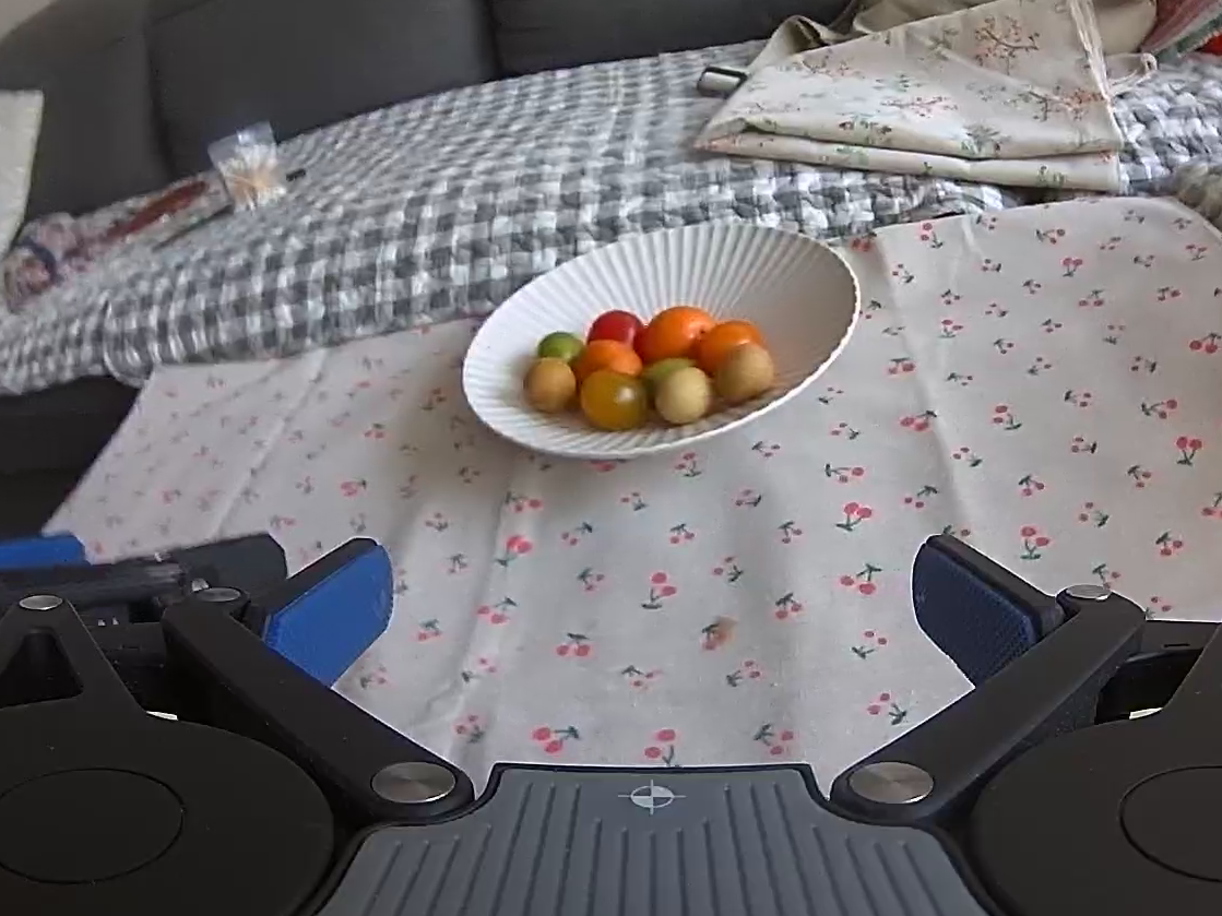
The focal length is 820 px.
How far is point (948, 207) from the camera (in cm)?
48.2
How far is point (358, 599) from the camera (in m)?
0.11
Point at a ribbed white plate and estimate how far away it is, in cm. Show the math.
Location: (783, 281)
Edge pixels: (474, 410), (850, 271)
Span in pixels = √((850 − 474)² + (410 − 271)²) = 401 px
Physical span ≈ 21.2 cm
Depth = focal length × physical span ÷ span in pixels = 820 × 21.2 ÷ 401 = 43.4 cm
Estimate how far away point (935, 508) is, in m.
0.33
